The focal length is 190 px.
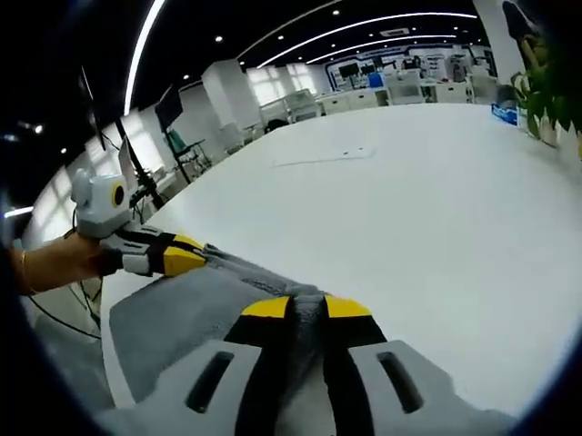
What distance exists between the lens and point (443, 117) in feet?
1.317

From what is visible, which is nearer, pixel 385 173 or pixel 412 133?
pixel 385 173

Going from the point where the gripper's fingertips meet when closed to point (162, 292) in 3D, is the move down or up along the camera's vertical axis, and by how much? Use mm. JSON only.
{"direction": "down", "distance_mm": 32}

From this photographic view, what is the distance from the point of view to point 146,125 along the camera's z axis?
3.155 m

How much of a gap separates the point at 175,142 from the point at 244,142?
1961 millimetres

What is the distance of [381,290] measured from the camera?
0.418 feet

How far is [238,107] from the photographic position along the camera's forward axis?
12.380ft

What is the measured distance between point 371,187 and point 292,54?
6.861 meters

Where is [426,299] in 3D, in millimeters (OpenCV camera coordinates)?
(89, 63, 105)

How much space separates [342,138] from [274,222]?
1.082 ft

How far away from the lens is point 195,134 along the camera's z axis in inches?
159.72

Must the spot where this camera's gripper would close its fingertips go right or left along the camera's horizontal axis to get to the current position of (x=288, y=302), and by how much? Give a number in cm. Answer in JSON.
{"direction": "left", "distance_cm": 1.8}

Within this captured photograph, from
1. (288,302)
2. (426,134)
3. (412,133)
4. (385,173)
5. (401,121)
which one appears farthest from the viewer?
(401,121)

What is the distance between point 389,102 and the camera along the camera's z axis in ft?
6.564

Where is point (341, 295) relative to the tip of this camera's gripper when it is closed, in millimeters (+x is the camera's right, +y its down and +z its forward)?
(20, 10, 9)

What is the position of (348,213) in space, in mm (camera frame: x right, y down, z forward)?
(55, 2, 217)

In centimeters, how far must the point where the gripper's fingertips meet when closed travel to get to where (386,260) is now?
6.5

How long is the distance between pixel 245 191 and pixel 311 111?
2622mm

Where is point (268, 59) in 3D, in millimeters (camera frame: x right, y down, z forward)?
(-1003, -4691, 4485)

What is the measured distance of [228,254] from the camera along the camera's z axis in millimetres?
201

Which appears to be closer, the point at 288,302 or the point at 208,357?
the point at 208,357

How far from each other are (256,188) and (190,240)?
192 millimetres

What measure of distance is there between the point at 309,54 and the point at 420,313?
7477 mm

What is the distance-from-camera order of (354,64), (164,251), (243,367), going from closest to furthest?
(243,367) < (164,251) < (354,64)

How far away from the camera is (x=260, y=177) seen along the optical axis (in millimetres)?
431

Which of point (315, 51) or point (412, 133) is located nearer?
point (412, 133)

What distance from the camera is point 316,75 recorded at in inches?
224.16
